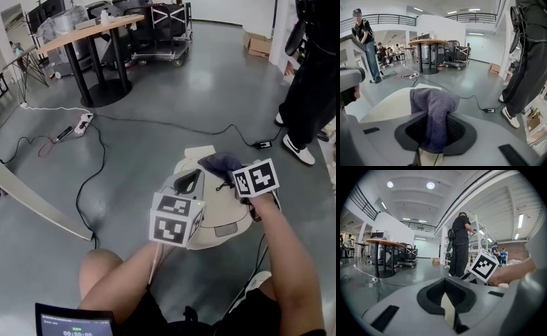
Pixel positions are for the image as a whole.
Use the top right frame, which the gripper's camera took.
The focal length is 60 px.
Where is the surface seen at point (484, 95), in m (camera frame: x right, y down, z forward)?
(0.614, 0.187, 0.810)

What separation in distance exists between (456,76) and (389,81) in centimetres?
151.3

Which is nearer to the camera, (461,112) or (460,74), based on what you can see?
(461,112)

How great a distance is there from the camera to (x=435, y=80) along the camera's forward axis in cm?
110.5

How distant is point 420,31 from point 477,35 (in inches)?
178.64

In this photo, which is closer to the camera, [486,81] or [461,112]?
[461,112]

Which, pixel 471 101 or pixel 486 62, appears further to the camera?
pixel 486 62

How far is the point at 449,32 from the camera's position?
8.625 ft

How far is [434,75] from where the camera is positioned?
1.322 meters

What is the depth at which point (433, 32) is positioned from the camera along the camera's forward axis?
2.825m

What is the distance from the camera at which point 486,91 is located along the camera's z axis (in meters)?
0.899

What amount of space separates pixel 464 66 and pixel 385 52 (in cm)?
363.5

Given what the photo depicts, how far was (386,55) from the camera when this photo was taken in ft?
6.284

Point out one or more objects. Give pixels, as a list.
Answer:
- cloth [433,101]

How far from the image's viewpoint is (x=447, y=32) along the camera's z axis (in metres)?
2.671

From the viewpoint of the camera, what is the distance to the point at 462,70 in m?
1.800

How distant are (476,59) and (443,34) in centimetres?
347.7

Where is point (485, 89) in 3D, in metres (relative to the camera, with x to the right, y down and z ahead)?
(0.755, 0.112, 0.960)
